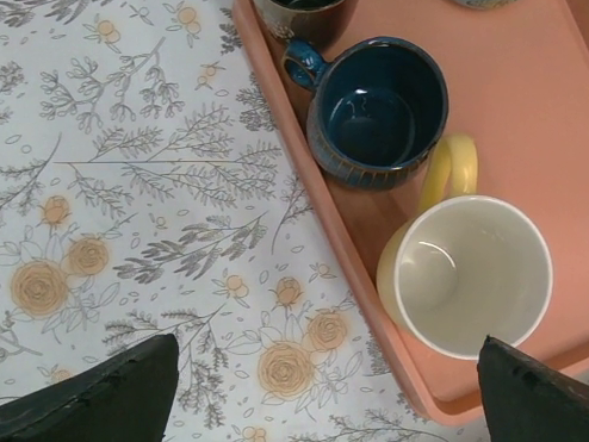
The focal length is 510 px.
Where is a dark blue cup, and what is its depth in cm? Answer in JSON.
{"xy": [379, 103], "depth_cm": 35.0}
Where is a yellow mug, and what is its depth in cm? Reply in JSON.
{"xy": [464, 280], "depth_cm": 34.0}
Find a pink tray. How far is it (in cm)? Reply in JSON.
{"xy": [549, 101], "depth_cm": 36.0}
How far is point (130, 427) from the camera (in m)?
0.114
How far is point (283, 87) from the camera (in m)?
0.329
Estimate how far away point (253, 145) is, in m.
0.365
